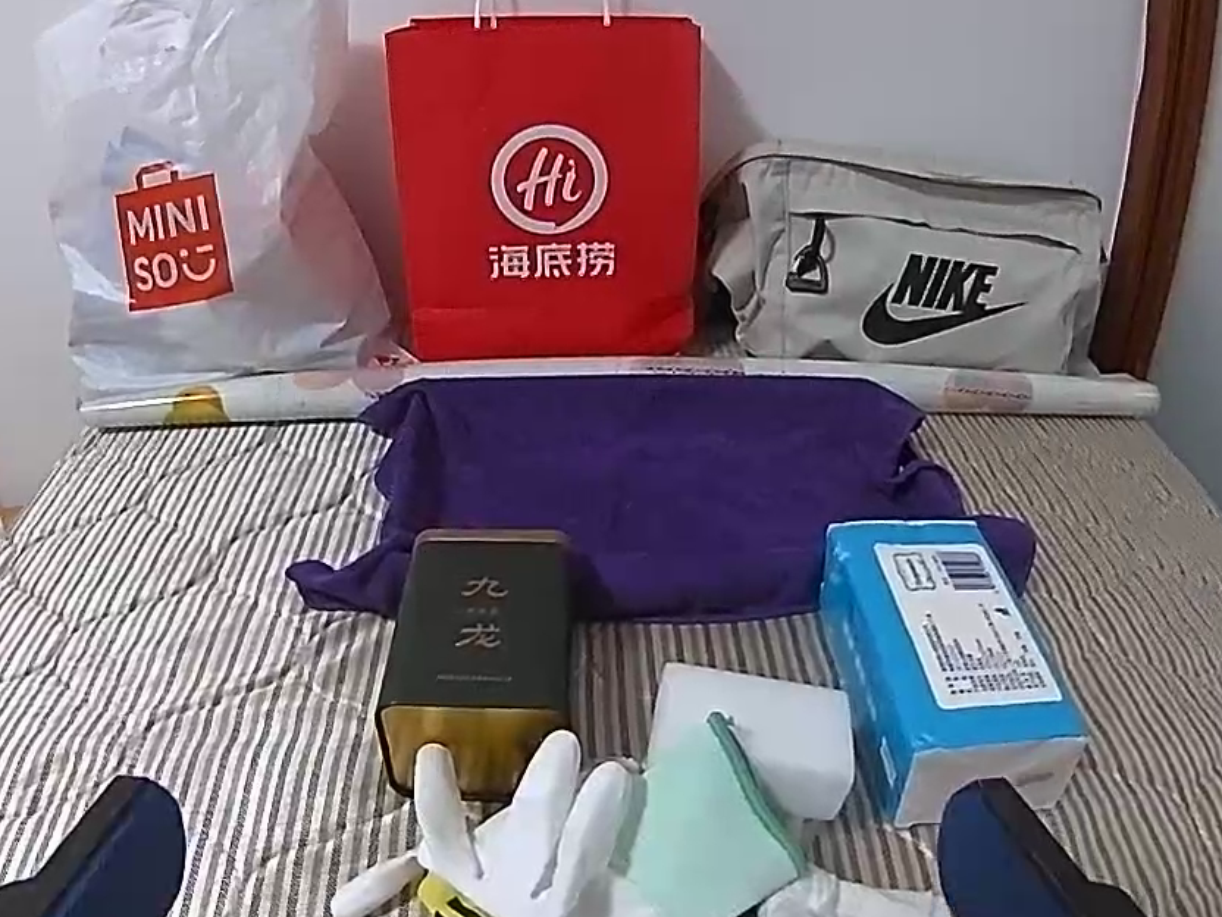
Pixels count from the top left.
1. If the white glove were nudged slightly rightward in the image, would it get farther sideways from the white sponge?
no
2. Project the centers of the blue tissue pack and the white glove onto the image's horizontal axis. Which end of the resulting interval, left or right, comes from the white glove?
left
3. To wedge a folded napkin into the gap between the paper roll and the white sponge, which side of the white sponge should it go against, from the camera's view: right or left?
right
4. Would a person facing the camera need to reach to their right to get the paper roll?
no
